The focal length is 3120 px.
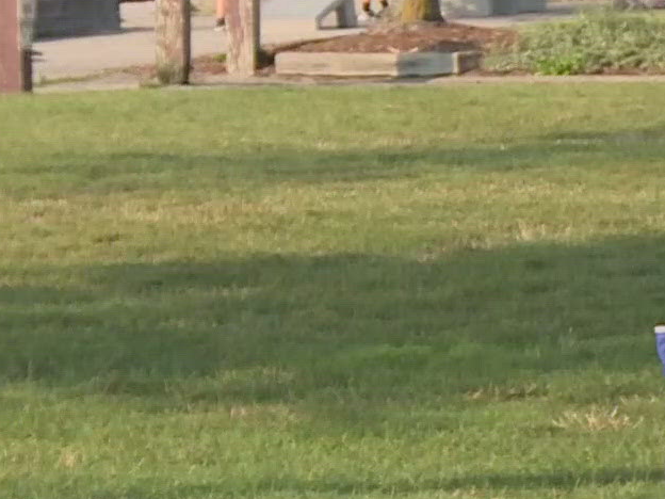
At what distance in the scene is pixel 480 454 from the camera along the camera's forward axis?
338 inches

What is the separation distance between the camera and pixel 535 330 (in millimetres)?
10678

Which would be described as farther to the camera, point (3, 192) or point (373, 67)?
point (373, 67)

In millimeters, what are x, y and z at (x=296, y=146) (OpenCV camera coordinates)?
(-193, -558, 16995)

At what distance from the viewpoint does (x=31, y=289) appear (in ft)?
38.8

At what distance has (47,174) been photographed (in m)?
15.7

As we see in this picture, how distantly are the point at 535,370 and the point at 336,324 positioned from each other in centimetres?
122

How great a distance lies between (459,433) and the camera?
890 centimetres

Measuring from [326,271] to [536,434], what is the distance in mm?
3383

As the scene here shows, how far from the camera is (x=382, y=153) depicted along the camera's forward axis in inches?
650

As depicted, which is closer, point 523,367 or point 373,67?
point 523,367

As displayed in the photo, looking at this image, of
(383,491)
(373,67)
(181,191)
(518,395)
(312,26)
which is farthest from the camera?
(312,26)

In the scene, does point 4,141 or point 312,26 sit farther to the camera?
point 312,26

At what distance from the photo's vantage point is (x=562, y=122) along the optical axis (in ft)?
58.9

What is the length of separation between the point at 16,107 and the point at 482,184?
5616 mm

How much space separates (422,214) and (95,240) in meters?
1.53

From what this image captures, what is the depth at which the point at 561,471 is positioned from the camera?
8298 mm

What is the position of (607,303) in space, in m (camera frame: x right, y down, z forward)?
(0.99, 0.19, 11.17)

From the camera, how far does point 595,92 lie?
1998cm

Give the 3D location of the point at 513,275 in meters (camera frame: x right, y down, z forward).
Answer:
(0.69, 0.10, 11.89)

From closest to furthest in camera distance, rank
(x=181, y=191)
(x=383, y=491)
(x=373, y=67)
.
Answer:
(x=383, y=491), (x=181, y=191), (x=373, y=67)

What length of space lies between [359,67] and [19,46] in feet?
8.33

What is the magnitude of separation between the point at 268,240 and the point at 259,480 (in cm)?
490
